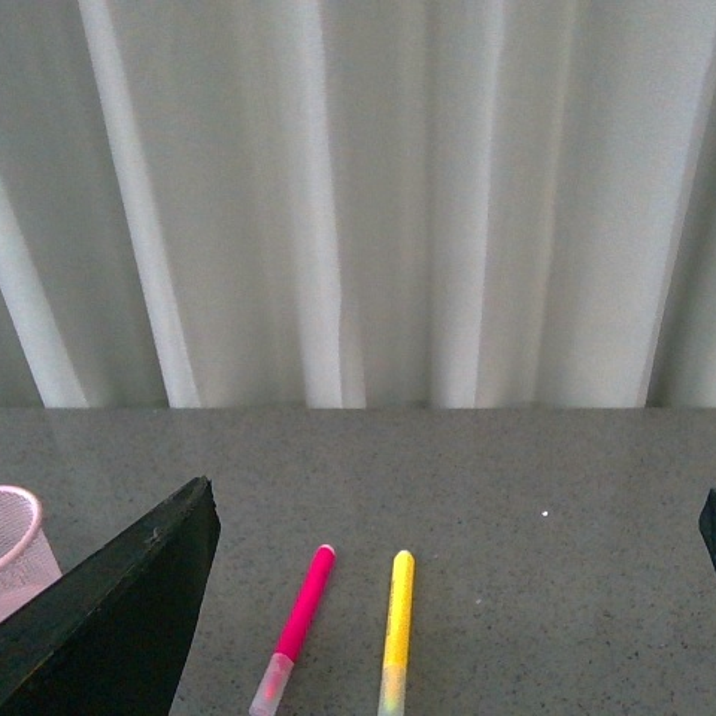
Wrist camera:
Prompt: Depth reading at the pink pen at (267, 692)?
Response: approximately 35.8 cm

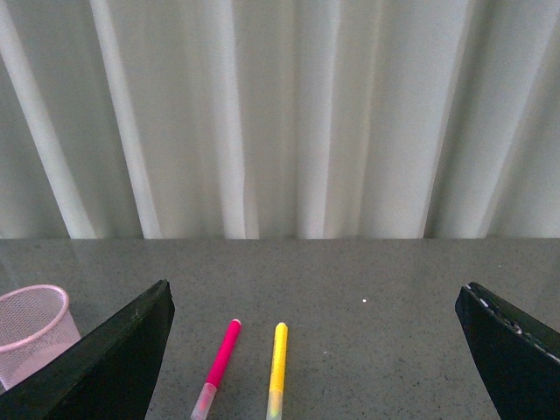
Prompt: Depth reading at the pink pen at (205, 395)?
Response: approximately 36.6 cm

